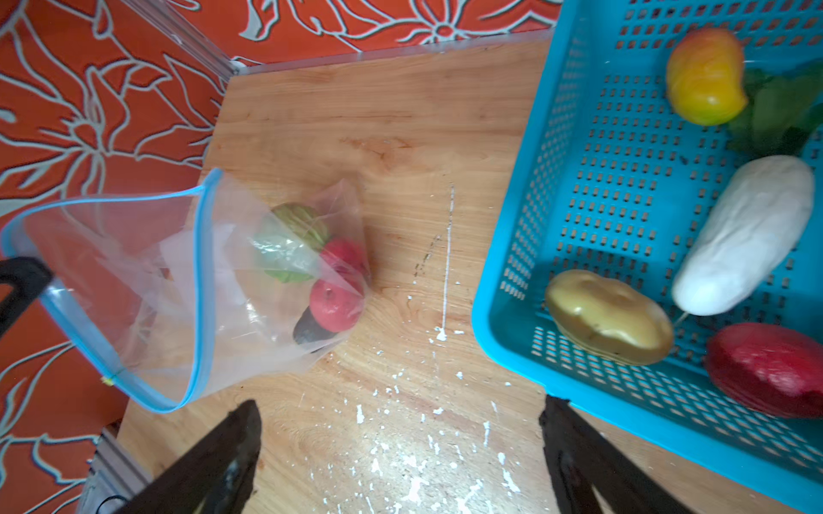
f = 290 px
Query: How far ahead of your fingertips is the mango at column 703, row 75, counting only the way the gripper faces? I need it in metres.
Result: 0.215
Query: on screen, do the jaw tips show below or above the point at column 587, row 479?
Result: Above.
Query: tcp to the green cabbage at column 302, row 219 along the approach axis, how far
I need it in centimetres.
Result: 27.8
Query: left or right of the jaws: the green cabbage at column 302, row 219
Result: left
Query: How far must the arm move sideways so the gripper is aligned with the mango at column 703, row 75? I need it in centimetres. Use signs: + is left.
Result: -26.0
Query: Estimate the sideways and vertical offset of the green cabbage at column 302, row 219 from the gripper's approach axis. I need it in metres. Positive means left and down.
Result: (0.120, 0.046)
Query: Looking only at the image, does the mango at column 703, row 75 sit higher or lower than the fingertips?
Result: Higher.
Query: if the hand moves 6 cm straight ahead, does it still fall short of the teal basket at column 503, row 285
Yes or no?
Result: Yes.
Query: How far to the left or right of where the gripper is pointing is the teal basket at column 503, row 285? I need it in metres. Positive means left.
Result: -0.087
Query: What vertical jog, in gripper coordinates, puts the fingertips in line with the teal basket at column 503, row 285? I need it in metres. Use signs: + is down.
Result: 0.046
